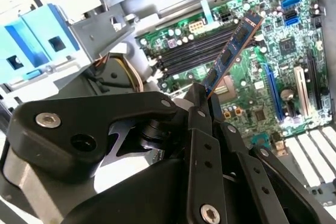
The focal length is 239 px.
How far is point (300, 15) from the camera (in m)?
0.318
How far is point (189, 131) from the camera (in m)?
0.099
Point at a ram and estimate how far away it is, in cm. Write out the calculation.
Location: (236, 43)
Edges: (204, 86), (257, 13)
Apparent size = √((257 - 204)² + (86 - 13)²) = 90 px
True size ≈ 5.5 cm
Distance from the camera = focal length · true size / apparent size = 239 · 5.5 / 90 = 14.6 cm
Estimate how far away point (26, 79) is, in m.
0.214
